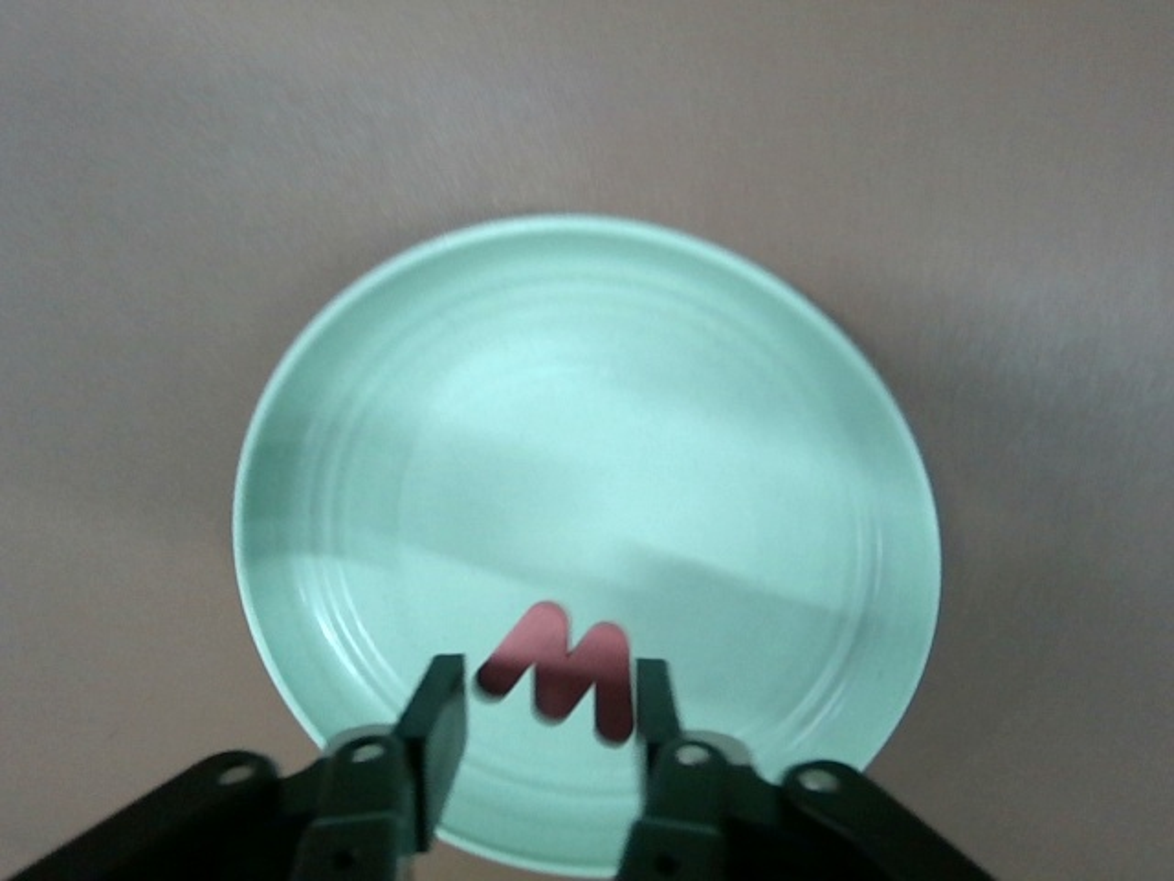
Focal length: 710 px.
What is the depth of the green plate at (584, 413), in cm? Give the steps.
Actual span ~ 19.1 cm
Edges: (240, 462), (935, 516)
Span in the image = sqrt((935 - 240)**2 + (516 - 462)**2) = 697 px
Distance from the camera = focal length * actual span / span in the image = 710 * 19.1 / 697 = 19.5 cm
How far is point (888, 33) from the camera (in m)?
0.18
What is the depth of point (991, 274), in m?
0.19
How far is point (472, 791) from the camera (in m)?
0.24
